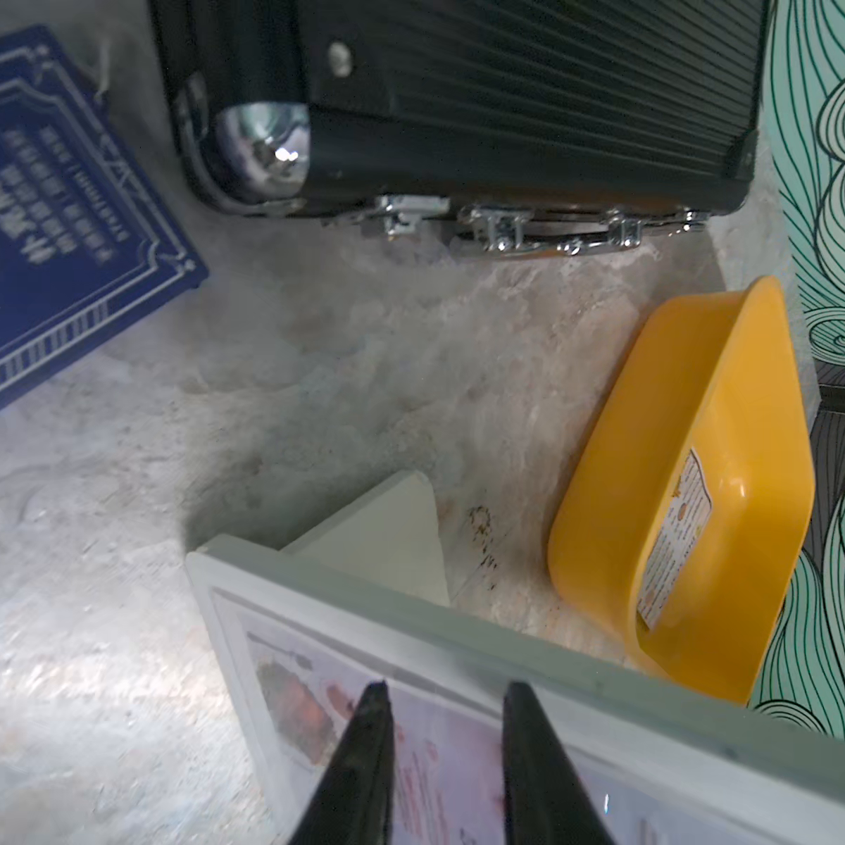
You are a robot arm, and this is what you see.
Is the yellow tray at 657,409 less than 100 mm from where the fingers end?
[a] Yes
[b] No
b
